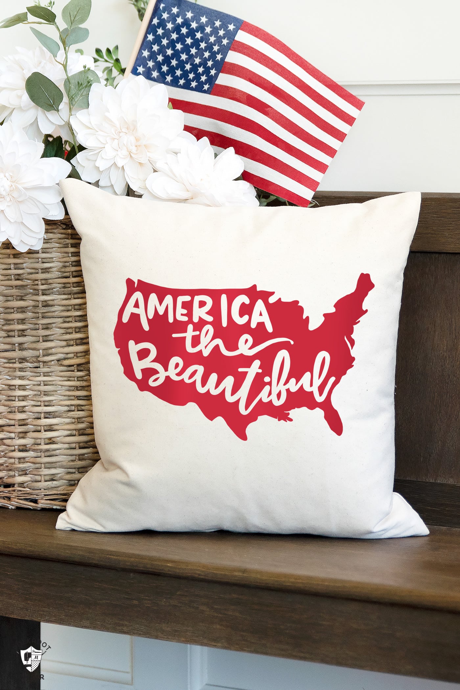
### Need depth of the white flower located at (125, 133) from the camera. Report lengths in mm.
1090

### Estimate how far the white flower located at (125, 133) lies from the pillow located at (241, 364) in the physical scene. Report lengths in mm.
339

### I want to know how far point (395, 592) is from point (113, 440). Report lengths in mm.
375

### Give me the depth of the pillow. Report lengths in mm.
1013

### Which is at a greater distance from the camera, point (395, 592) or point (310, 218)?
point (310, 218)

